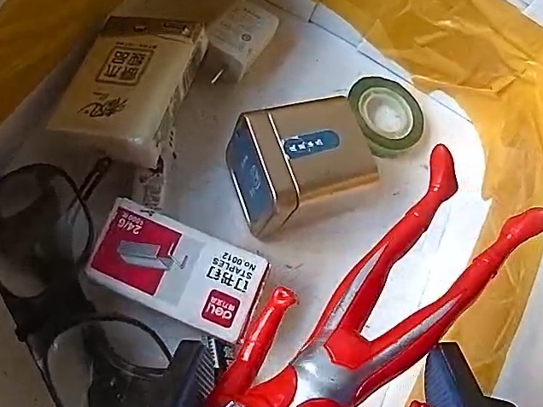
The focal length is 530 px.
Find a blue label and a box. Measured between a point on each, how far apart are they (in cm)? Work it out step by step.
Blue label: at (316, 142), depth ≈ 23.0 cm
Box: at (154, 260), depth ≈ 21.0 cm
Gap in the image plane ≈ 8.4 cm
Depth gap = 23.0 - 21.0 = 2.0 cm
Total distance = √(gap in the image plane² + depth gap²) = √(8.4² + 2.0²) = 8.6 cm
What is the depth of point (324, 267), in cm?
26.4
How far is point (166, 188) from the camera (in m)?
0.249
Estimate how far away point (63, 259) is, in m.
0.219
